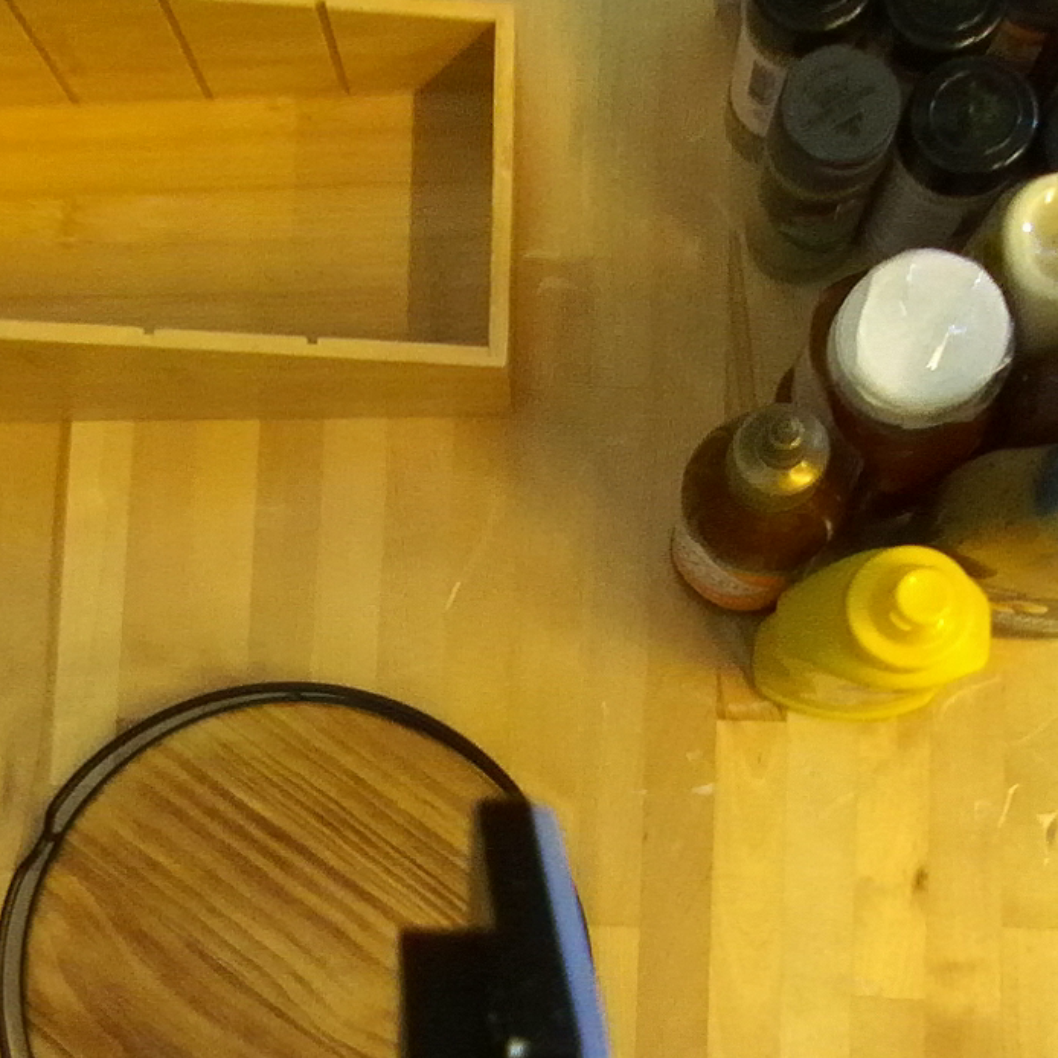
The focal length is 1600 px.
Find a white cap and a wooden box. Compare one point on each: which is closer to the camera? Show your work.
White cap: pixel (916, 349), depth ≈ 51.1 cm
Wooden box: pixel (144, 195), depth ≈ 70.1 cm
Comparison: 51.1 < 70.1
Closer to the camera: white cap
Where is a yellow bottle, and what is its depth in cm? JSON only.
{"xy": [875, 630], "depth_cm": 51.7}
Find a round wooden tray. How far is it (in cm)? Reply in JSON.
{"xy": [255, 842], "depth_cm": 65.4}
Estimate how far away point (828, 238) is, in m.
0.616
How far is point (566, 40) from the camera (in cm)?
68.9
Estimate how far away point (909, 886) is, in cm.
64.0
